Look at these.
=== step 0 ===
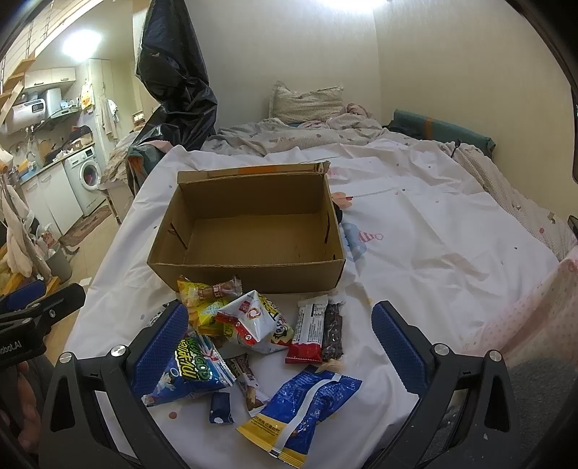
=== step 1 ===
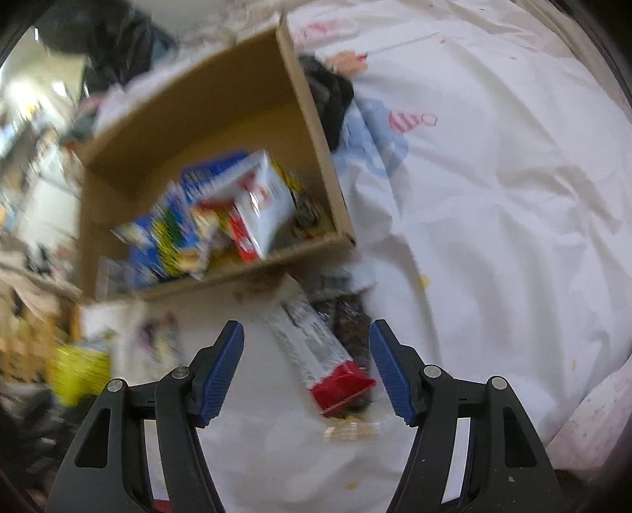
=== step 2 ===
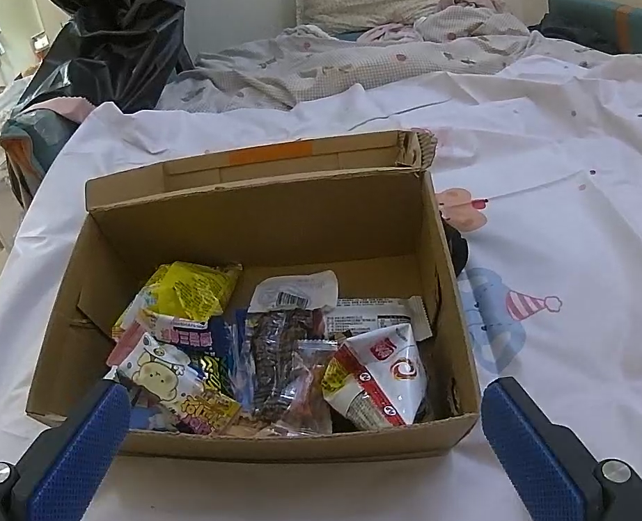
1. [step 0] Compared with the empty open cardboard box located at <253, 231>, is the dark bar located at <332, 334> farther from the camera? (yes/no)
No.
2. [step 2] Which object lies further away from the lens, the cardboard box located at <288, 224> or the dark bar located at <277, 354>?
The cardboard box.
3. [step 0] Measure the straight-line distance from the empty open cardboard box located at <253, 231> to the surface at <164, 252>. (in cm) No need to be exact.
18 centimeters.
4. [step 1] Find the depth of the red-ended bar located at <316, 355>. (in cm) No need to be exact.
16 centimeters.
